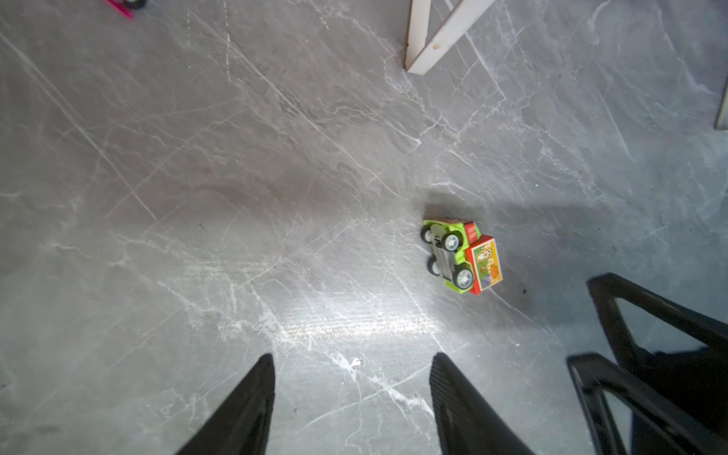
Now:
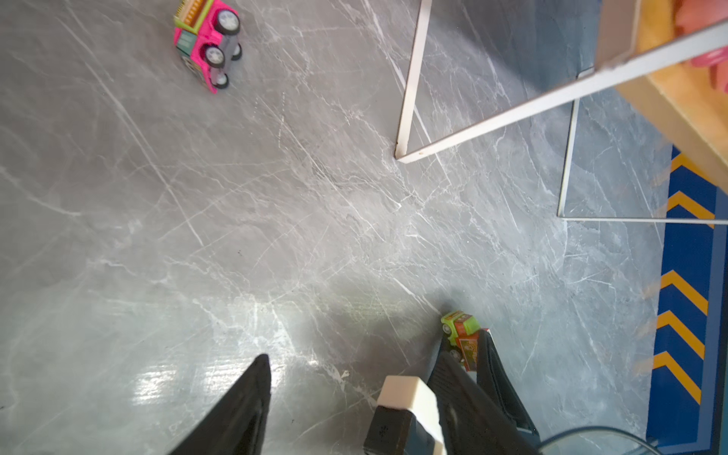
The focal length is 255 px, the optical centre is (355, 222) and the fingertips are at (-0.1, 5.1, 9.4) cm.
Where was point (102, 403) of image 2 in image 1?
[90, 385]
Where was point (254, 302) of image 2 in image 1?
[229, 282]
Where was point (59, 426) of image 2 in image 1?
[56, 404]
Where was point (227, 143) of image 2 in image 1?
[161, 85]
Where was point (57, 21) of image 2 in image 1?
out of view
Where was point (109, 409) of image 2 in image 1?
[98, 391]
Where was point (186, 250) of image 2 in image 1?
[138, 226]
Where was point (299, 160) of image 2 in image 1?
[260, 94]
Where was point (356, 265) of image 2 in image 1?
[357, 230]
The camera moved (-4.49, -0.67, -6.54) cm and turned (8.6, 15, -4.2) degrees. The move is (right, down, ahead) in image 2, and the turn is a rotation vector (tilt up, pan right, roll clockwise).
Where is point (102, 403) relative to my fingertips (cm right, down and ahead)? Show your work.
In image 1: (90, 385)
Lens distortion: small
Without the rotation = (90, 385) rotated by (-8.6, -15, 4.2) degrees = (-204, 512)
Shift in x = -204 − 102 = -306 px
Pixels from centre = -204 − 355 = -559 px
Depth = (focal length × move right − pixels from centre × move ahead) / shift = (255 × (-4.49) − (-559) × (-6.54)) / (-306) = (-1144.95 − 3655.86) / (-306) = -4800.81 / (-306) = 15.7 cm
Right of the camera ≈ -15.5 cm
Down from the camera ≈ 10.4 cm
Offset = (right, down, depth) − fingertips = (-15.5, 10.4, 15.7) − (-0.1, 5.1, 9.4) = (-15.4, 5.3, 6.3) cm
Between the fingers? no
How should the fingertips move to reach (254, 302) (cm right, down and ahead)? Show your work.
In image 1: (229, 282)
Lens distortion: small
Without the rotation = (229, 282) rotated by (-8.6, -15, 4.2) degrees = (113, 326)
Shift in x = 113 − 254 = -141 px
Pixels from centre = 113 − 355 = -242 px
Depth = (focal length × move right − pixels from centre × move ahead) / shift = (255 × (-4.49) − (-242) × (-6.54)) / (-141) = (-1144.95 − 1582.68) / (-141) = -2727.63 / (-141) = 19.3 cm
Right of the camera ≈ -7.6 cm
Down from the camera ≈ 5.6 cm
Offset = (right, down, depth) − fingertips = (-7.6, 5.6, 19.3) − (-0.1, 5.1, 9.4) = (-7.5, 0.5, 9.9) cm
Between the fingers? no
